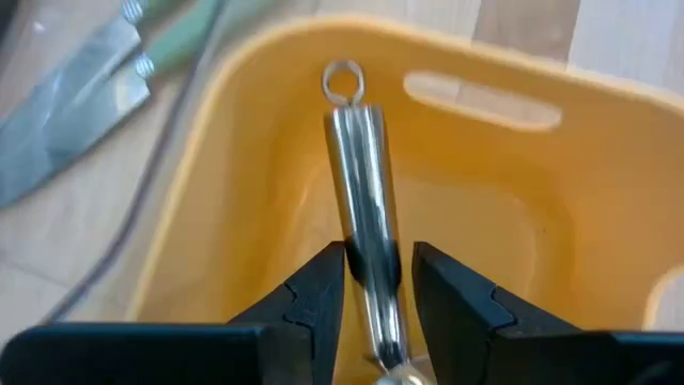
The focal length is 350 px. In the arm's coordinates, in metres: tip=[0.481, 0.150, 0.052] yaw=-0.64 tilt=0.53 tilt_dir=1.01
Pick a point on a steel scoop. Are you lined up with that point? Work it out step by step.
Steel scoop: pixel (361, 176)
Spot straight below the gripper: (376, 255)
Error right in the image ≈ -0.004 m
Error up in the image ≈ 0.022 m
Image right, in the arm's axes = (cos(yaw), sin(yaw)) = (cos(-0.64), sin(-0.64)) = (0.802, -0.597)
Image up, in the arm's axes = (-sin(yaw), cos(yaw)) = (0.597, 0.802)
Move = error right * image right + error up * image up = -0.004 * (0.802, -0.597) + 0.022 * (0.597, 0.802) = (0.010, 0.020) m
Goal = tip + move = (0.481, 0.150) + (0.010, 0.020) = (0.491, 0.170) m
Distance to move = sqrt(0.010^2 + 0.020^2) = 0.022 m
Lined up (within 0.02 m)? 0.022 >= 0.02, so no
